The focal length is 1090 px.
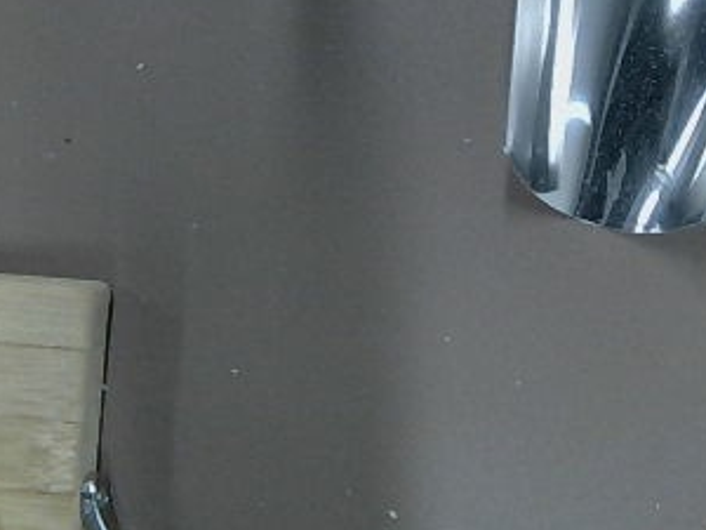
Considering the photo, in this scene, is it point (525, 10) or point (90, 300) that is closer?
point (525, 10)

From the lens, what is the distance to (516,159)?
348 millimetres

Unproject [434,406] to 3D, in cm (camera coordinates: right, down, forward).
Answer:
(2.7, 4.6, 35.8)

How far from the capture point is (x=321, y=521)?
364mm

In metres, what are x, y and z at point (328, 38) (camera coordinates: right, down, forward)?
(-0.008, -0.075, 0.359)

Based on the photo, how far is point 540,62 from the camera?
0.335m

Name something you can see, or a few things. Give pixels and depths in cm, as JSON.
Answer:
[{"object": "steel scoop", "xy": [688, 10], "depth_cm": 31.0}]

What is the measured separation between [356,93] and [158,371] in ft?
0.368

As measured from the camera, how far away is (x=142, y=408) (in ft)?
1.220

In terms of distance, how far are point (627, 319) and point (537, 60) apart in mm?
89

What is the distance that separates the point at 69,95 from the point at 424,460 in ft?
0.552

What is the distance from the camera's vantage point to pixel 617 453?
1.147 feet

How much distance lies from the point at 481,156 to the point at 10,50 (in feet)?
0.528

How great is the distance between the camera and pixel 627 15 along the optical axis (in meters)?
0.316

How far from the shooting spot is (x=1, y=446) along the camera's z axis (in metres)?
0.366

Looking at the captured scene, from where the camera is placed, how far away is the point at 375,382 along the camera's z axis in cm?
36.0

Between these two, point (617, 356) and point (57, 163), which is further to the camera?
point (57, 163)
